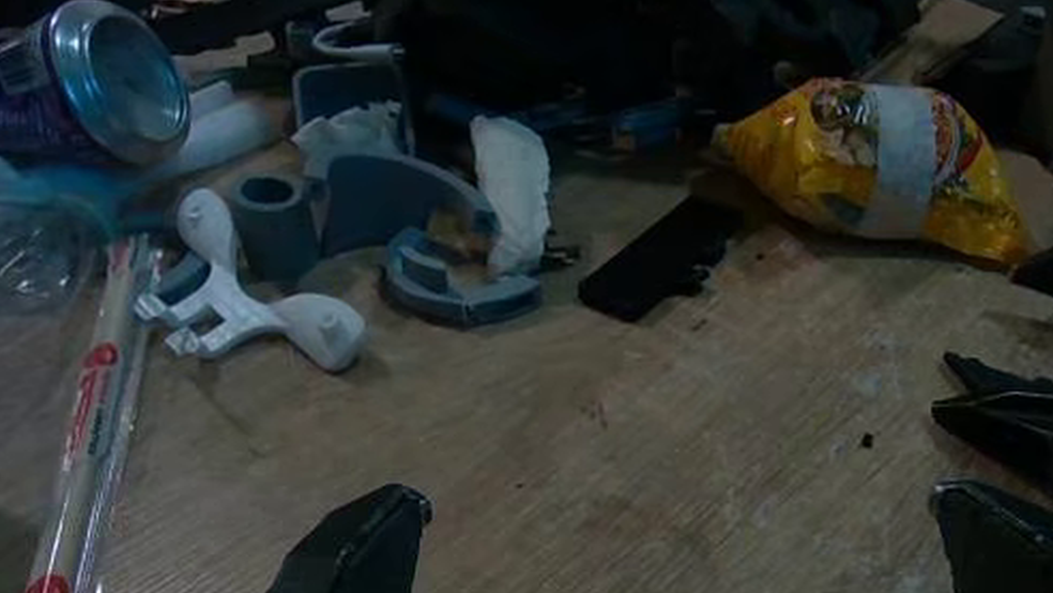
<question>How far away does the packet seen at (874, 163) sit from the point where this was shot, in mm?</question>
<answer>325</answer>
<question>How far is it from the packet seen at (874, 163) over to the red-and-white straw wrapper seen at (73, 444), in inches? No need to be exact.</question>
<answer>11</answer>
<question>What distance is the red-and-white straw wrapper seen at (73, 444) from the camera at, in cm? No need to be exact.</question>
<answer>24</answer>
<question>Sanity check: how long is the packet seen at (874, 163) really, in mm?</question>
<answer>119</answer>
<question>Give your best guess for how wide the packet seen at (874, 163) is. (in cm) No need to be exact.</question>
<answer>6</answer>
